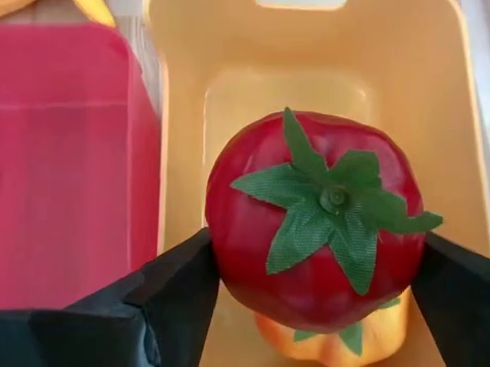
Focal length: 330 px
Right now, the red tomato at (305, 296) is 33 millimeters from the gripper tips.
